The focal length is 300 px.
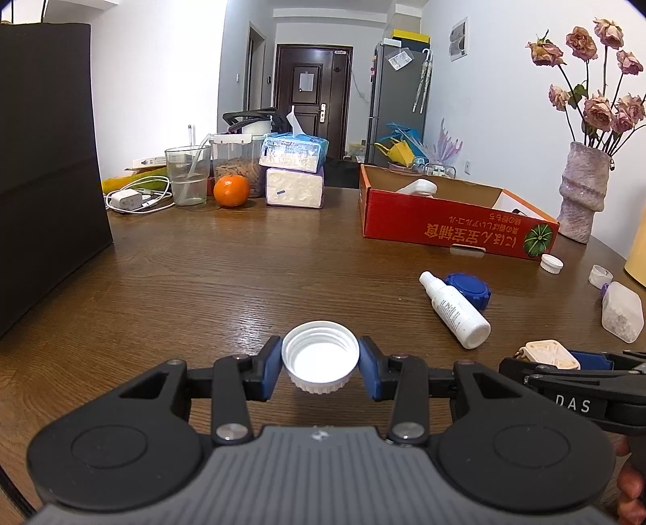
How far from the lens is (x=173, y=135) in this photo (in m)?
2.420

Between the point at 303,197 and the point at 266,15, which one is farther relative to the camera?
the point at 266,15

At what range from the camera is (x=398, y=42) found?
236.4cm

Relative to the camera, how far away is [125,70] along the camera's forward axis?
2057 mm

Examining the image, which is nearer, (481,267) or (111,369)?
(111,369)

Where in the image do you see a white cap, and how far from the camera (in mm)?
(320, 355), 146 mm

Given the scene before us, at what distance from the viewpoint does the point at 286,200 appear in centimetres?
52.0

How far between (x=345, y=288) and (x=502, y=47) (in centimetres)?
185.0

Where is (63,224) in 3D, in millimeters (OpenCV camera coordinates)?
(-308, -54, 260)

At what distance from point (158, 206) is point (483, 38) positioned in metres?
2.108

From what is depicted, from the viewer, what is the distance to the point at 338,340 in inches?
5.95

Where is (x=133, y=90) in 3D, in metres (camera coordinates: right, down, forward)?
(-1.874, -1.774, 2.169)

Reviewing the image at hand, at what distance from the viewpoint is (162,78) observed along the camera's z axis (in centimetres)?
214.3

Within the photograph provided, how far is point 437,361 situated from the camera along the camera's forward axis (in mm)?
216

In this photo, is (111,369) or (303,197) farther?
(303,197)

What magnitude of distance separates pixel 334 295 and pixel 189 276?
0.154 m

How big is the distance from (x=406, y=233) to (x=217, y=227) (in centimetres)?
27.1

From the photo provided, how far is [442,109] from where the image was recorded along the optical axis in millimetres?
2222
